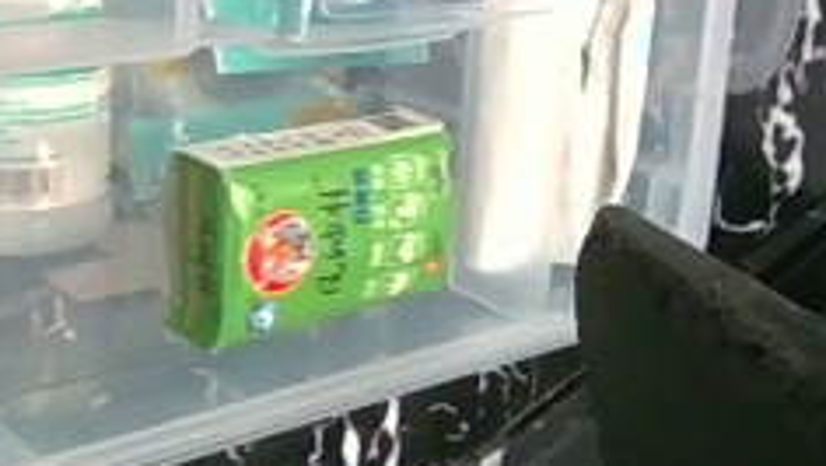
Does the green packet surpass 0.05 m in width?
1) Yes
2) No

2)

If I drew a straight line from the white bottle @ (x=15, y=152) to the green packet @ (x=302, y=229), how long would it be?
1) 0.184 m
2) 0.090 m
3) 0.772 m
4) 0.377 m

2)

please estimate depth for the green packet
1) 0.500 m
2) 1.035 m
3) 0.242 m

3)

